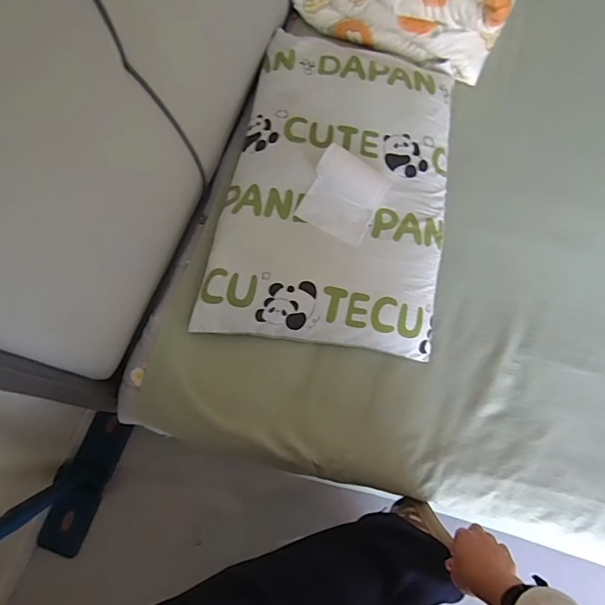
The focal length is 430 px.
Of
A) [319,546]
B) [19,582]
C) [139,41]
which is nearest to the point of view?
[319,546]

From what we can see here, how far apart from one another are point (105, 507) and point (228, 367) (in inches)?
26.80

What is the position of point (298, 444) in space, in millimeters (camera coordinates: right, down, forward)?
(-7, 238, 726)

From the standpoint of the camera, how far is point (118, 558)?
1083 millimetres

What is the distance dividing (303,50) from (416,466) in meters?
0.83

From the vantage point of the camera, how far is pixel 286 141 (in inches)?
32.48

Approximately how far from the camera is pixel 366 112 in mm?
868

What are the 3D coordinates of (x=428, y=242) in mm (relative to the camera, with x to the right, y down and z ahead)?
(232, -111, 795)

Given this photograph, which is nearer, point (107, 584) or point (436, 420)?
point (436, 420)

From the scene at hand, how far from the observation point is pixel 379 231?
0.80 m

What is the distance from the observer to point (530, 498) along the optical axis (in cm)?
70.0

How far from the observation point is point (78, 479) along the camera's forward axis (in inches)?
43.64

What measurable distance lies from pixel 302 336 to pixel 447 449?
0.30 meters

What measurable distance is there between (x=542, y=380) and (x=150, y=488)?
3.135 feet

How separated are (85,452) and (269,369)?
0.69 metres

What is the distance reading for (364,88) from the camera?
34.55 inches

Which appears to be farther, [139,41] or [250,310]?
[139,41]

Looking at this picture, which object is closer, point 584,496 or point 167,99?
point 584,496

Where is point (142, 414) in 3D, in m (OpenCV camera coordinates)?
(-0.275, 0.193, 0.746)

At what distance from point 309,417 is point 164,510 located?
0.62 m

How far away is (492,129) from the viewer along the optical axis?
94.8 cm

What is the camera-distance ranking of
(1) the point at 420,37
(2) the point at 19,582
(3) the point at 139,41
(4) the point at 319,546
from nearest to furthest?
(4) the point at 319,546 → (3) the point at 139,41 → (1) the point at 420,37 → (2) the point at 19,582

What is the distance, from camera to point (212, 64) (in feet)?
2.83
